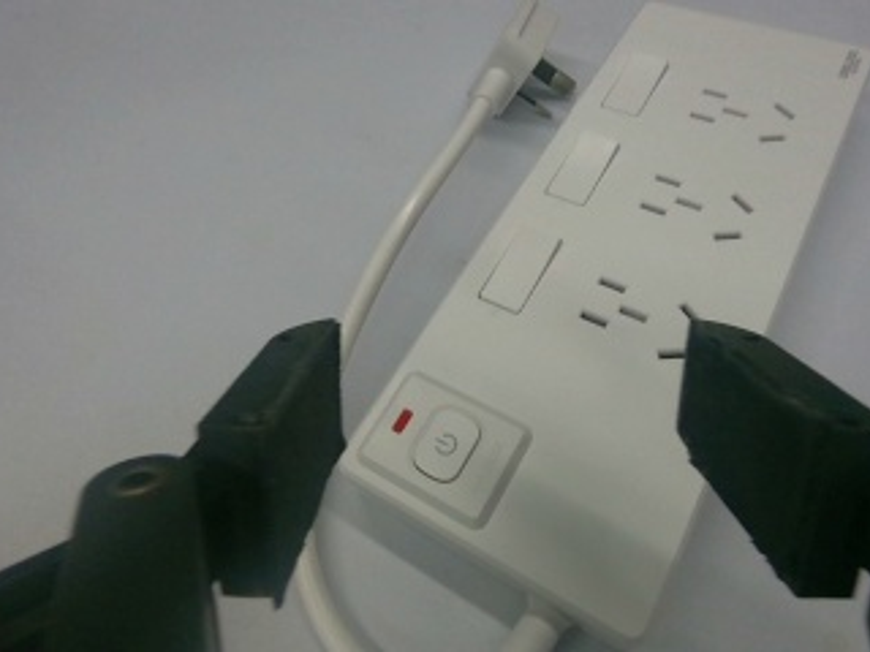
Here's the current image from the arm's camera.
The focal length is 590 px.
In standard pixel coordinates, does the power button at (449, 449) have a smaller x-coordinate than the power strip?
yes
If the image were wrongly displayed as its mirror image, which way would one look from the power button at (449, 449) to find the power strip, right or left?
left
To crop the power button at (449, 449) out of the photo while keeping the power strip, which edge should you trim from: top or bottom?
bottom
